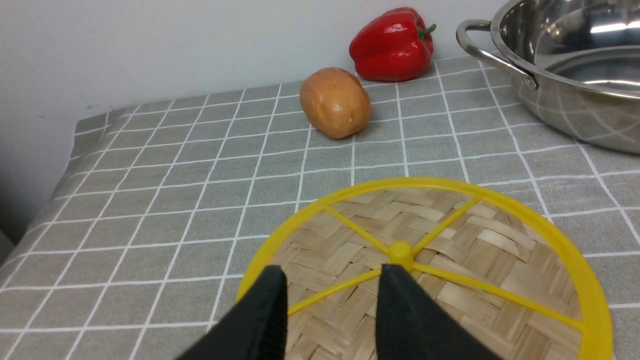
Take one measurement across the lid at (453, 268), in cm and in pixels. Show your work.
Real size ≈ 21.8 cm
Edges: (247, 268), (591, 268)
Apparent size = 591 − 247 = 344 px
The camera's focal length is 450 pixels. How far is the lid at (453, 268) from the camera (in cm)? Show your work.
Distance from the camera = focal length × real size ÷ apparent size = 450 × 21.8 ÷ 344 = 28.5 cm
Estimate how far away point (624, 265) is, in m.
0.28
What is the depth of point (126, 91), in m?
0.57
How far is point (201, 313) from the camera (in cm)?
30.2
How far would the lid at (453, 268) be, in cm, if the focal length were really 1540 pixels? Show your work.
Distance from the camera = focal length × real size ÷ apparent size = 1540 × 21.8 ÷ 344 = 97.6 cm
